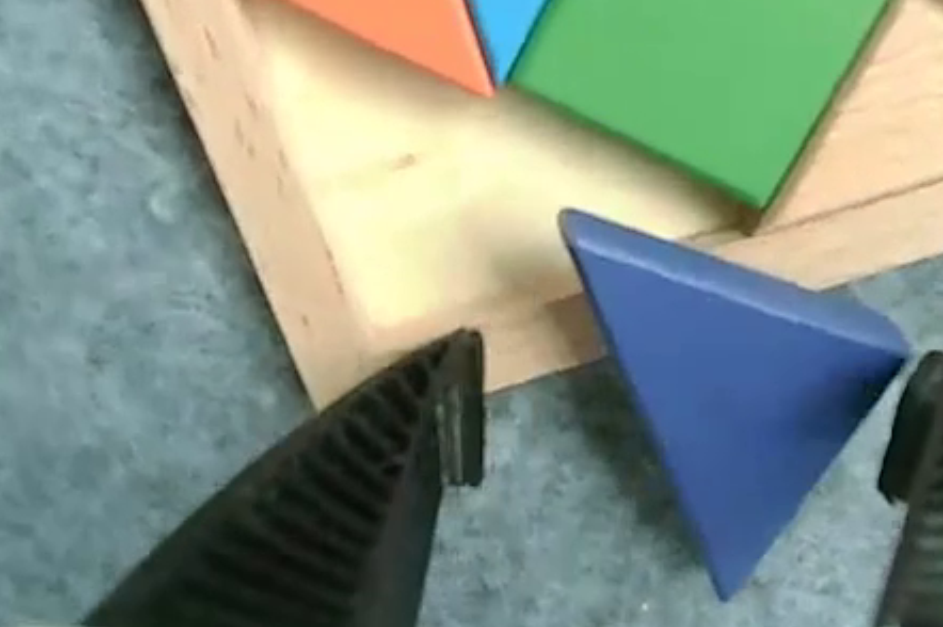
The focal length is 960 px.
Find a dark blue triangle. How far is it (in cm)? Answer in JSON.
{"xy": [752, 372], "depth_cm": 11.5}
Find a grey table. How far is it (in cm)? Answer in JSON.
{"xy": [13, 306], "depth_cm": 12.4}
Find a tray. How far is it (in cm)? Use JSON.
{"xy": [248, 126], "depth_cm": 11.3}
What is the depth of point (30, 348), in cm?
12.5
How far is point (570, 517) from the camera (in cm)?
13.7
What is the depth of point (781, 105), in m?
0.115
